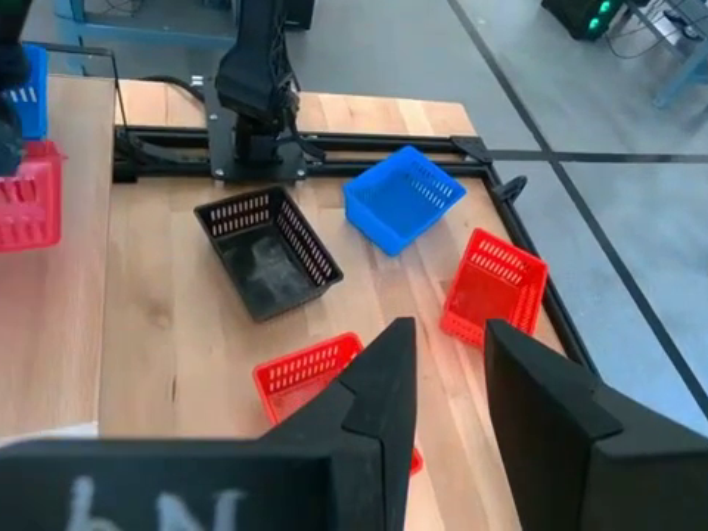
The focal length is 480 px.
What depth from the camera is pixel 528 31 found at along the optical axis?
9.596 feet

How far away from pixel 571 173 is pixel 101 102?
2139mm

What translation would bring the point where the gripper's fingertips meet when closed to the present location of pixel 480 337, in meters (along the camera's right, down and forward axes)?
(0.132, 0.069, 0.461)

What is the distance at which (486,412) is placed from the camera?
545 millimetres

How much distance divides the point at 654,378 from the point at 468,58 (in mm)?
1853

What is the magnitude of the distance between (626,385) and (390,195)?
1347 mm

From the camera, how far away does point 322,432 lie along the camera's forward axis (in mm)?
60

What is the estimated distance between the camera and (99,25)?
1.627m

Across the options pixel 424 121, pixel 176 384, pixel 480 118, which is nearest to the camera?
pixel 176 384

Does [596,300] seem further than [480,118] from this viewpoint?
No

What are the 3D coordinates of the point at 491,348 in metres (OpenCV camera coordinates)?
(0.028, 0.017, 0.093)

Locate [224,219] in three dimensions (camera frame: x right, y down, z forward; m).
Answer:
(-0.152, -0.055, 0.586)

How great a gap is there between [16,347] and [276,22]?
388mm

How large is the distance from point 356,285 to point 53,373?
34.2cm

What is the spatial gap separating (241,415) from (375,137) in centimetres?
46.5

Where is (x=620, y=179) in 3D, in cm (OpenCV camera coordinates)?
(132.6, -43.0, 224.9)

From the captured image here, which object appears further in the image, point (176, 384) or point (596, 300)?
point (596, 300)

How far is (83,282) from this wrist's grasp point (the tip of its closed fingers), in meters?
0.347

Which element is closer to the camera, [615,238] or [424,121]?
[424,121]

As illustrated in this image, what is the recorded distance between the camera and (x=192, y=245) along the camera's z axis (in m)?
0.585

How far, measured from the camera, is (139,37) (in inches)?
66.69

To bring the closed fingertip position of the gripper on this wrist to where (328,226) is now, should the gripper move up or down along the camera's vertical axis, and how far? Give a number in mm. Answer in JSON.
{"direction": "up", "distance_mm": 71}

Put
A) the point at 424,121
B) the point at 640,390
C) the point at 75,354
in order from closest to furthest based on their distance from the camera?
the point at 75,354 < the point at 424,121 < the point at 640,390

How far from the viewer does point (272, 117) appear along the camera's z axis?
0.590 m

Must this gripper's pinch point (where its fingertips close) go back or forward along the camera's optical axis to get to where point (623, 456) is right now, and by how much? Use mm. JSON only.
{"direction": "back", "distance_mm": 58}

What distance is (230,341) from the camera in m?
0.528

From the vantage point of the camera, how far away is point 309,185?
2.251ft
